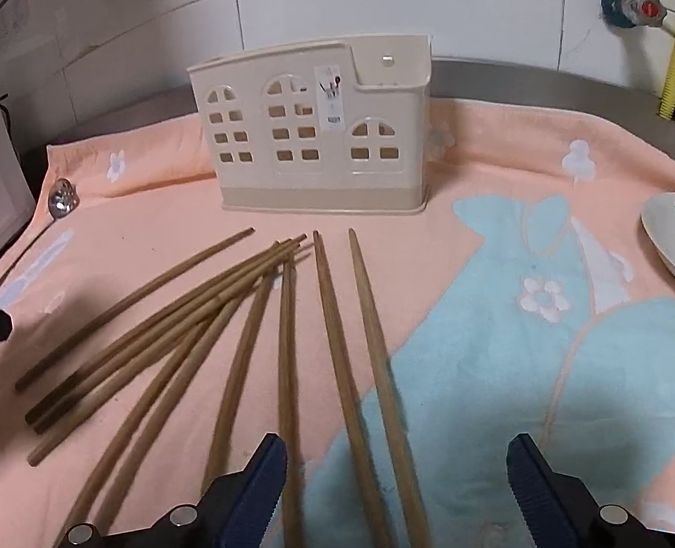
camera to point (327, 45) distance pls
23.2 cm

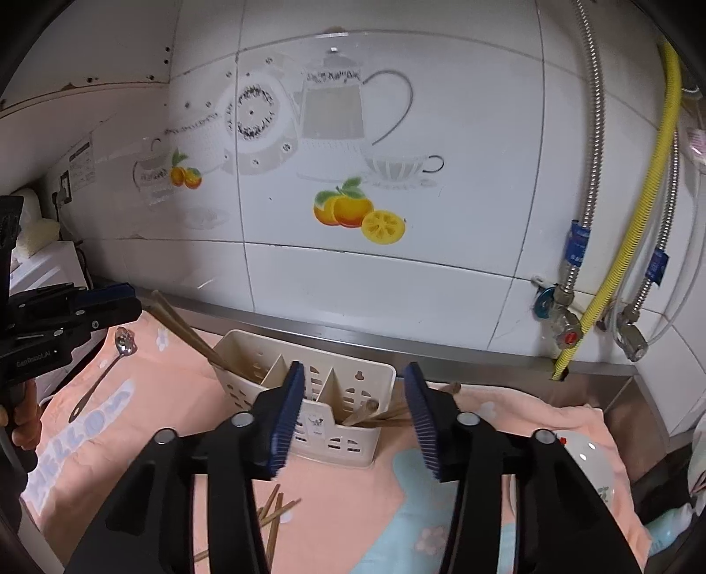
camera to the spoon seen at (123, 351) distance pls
41.2 cm

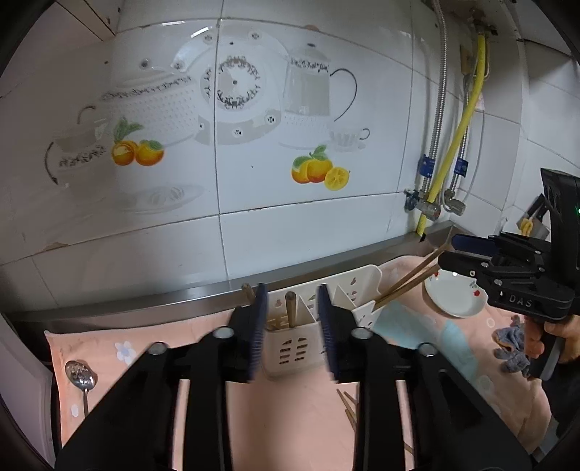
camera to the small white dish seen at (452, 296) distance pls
43.5 cm

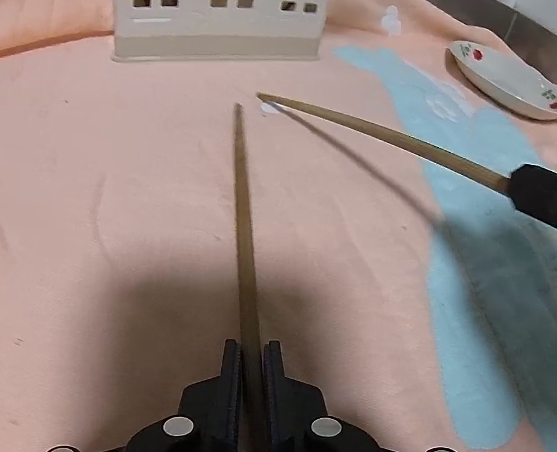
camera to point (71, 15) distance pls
28.2 cm

